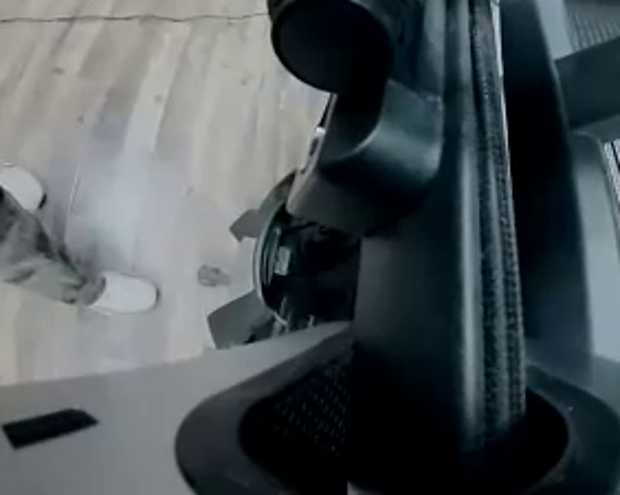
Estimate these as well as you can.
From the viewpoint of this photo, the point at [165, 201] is 96.3 cm away.
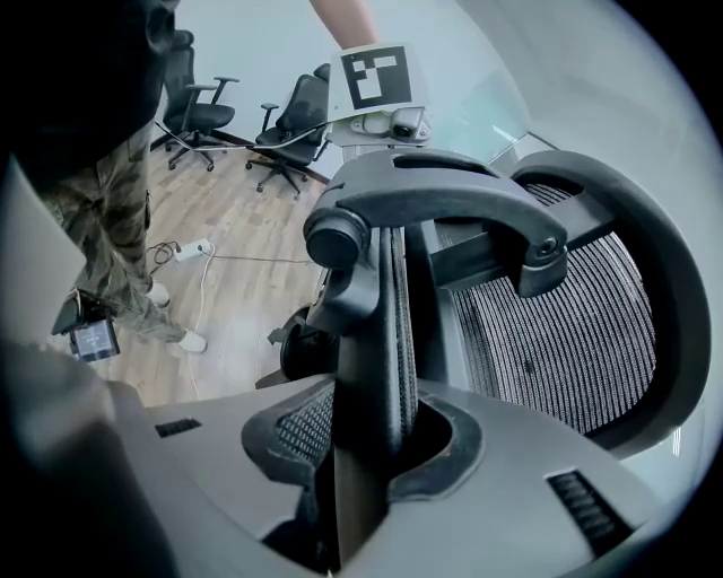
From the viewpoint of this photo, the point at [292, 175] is 157.0 cm away.
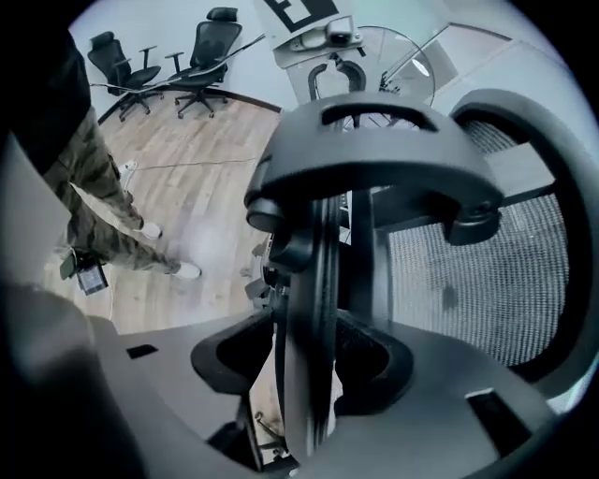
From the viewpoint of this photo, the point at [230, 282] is 89.6 cm away.
